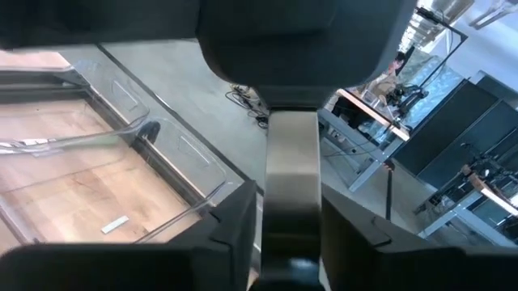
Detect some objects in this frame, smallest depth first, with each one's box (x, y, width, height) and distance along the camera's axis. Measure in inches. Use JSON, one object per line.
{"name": "small white label", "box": [101, 216, 28, 18], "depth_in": 15.1}
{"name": "clear plastic container", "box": [0, 78, 227, 169], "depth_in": 17.2}
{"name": "workbench", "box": [418, 165, 100, 82], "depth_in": 108.6}
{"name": "clear plastic container", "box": [362, 91, 33, 29], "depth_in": 110.8}
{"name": "workbench", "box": [318, 89, 92, 103], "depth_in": 134.3}
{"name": "black cabinet", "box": [394, 82, 124, 106], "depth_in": 155.9}

